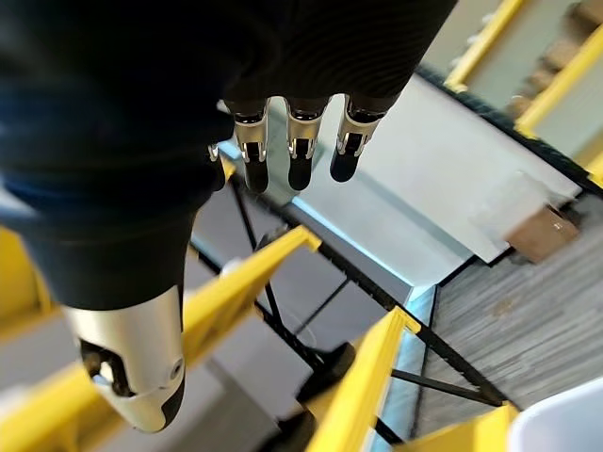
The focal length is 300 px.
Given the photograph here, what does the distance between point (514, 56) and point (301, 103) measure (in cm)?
171.5

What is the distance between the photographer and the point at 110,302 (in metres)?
0.065

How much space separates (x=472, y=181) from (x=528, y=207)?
26.8 cm

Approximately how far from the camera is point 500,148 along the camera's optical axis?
56.04 inches

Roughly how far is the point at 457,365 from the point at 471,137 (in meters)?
1.185

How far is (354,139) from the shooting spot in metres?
0.144

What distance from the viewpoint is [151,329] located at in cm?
7.4

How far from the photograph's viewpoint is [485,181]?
1.501 meters

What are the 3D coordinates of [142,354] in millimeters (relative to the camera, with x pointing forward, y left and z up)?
(76, 37, -29)

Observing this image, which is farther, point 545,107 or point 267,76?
point 545,107

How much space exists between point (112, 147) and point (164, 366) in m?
0.063

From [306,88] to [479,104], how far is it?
1700mm

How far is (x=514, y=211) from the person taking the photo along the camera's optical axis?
143.2 cm

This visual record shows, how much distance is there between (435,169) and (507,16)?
2.203 ft

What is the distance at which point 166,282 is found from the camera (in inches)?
2.75

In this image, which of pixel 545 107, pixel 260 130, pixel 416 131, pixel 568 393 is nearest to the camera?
pixel 260 130

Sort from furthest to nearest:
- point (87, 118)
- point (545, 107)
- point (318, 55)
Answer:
1. point (545, 107)
2. point (318, 55)
3. point (87, 118)

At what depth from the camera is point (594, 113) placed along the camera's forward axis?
4.001 feet

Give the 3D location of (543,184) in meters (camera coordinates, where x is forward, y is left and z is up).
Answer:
(1.369, -1.173, 0.265)

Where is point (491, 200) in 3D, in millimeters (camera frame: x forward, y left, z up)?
(1488, -1014, 207)

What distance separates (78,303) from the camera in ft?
0.211

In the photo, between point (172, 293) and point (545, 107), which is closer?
point (172, 293)

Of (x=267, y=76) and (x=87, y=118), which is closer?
(x=87, y=118)
